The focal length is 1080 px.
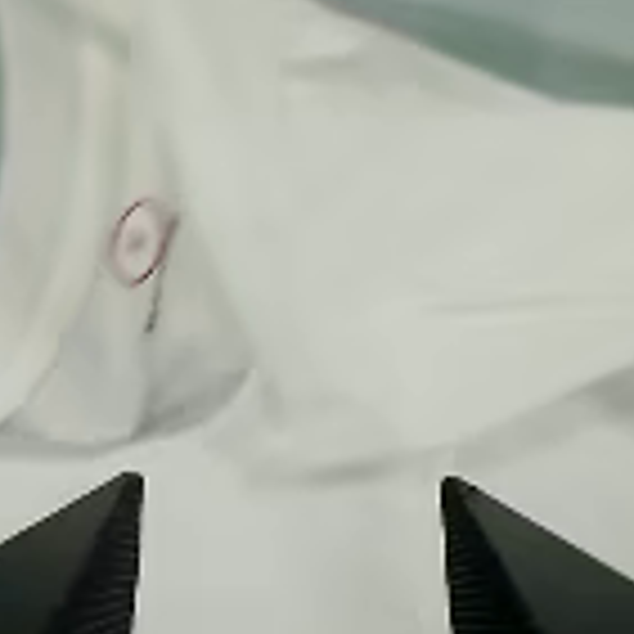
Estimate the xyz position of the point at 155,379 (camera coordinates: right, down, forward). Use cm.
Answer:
(-4.8, 1.9, 31.8)

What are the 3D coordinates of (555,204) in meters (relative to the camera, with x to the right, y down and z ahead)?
(0.080, -0.038, 0.363)

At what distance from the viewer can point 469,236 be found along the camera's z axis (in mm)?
352

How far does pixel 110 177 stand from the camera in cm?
30.3

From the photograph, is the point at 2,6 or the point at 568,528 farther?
the point at 568,528

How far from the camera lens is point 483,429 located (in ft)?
1.202

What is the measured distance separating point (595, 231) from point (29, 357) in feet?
0.634

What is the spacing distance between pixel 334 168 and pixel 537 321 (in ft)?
0.302

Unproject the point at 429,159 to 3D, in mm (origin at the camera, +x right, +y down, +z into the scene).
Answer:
(35, -50, 342)

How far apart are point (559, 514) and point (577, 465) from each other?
1.9cm

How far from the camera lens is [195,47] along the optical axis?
306 millimetres

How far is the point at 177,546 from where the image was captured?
32.9 centimetres

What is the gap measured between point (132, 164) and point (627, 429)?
8.03 inches

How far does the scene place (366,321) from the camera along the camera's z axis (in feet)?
1.123

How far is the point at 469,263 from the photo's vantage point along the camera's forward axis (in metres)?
0.354

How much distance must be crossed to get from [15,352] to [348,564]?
0.131 meters

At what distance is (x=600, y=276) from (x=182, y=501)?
16.3 centimetres

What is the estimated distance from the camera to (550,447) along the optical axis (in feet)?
1.245

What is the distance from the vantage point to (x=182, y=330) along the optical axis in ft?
1.044

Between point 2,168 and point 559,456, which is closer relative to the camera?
point 2,168
